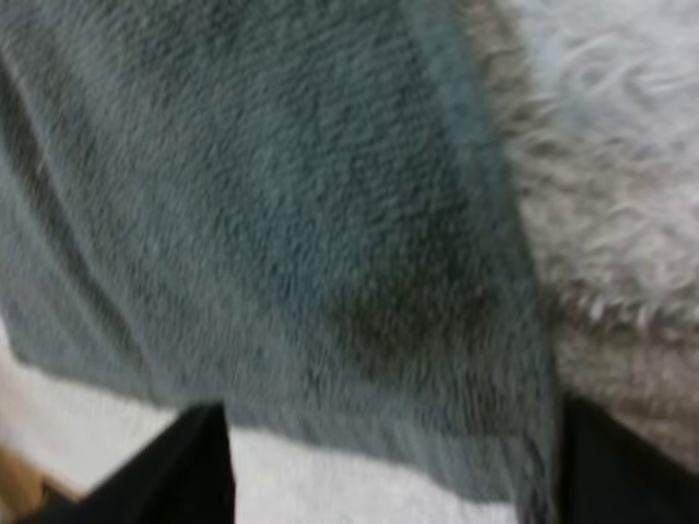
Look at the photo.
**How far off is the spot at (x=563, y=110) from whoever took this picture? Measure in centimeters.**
I'd say 8.7cm.

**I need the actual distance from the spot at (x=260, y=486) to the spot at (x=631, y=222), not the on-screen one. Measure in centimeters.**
Straight line: 14.8cm.

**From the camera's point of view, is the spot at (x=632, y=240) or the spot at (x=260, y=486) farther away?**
My answer is the spot at (x=260, y=486).

